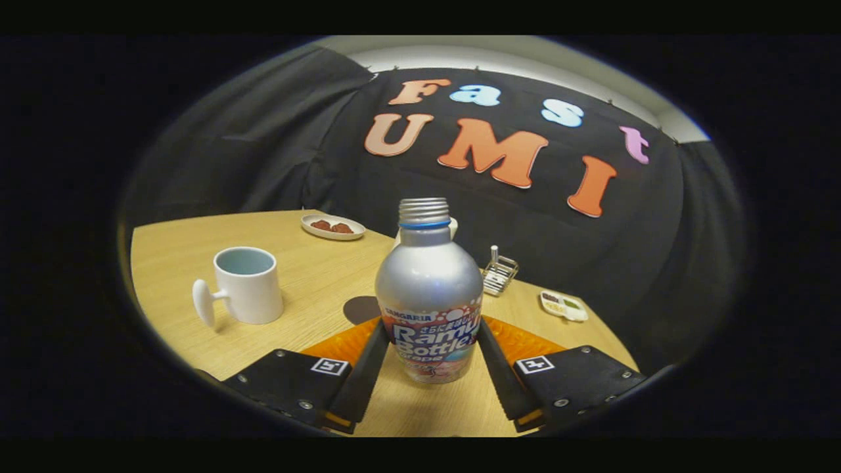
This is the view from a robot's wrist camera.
Q: Tell me the distance between the camera and the bottle. (in centimetres) Roughly is fine.
A: Roughly 10 centimetres.
Q: I need the width of the bottle. (in centimetres) Roughly is fine.
A: It's about 6 centimetres across.
Q: Range to the cup in centimetres? Roughly is fine.
A: It's about 14 centimetres away.
